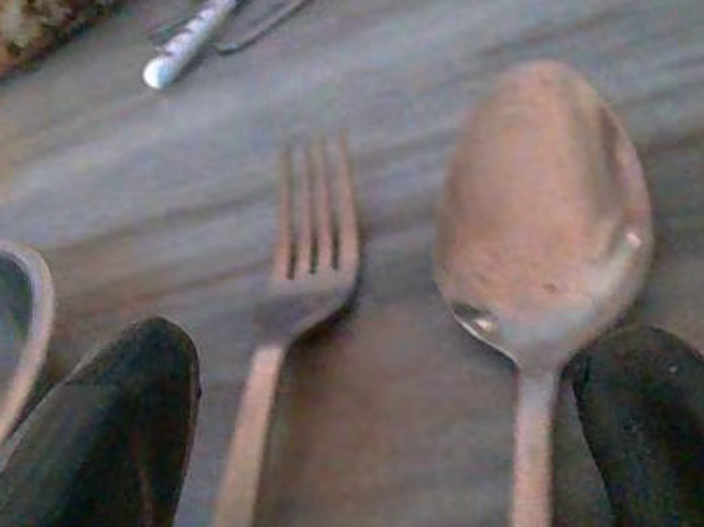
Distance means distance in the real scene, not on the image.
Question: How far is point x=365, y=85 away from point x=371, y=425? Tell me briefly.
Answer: Somewhere around 13.6 centimetres.

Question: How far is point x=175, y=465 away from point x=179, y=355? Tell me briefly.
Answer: Somewhere around 1.4 centimetres.

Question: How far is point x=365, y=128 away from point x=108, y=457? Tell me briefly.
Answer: Somewhere around 15.2 centimetres.

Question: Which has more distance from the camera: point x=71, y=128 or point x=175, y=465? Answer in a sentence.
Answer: I think point x=71, y=128.

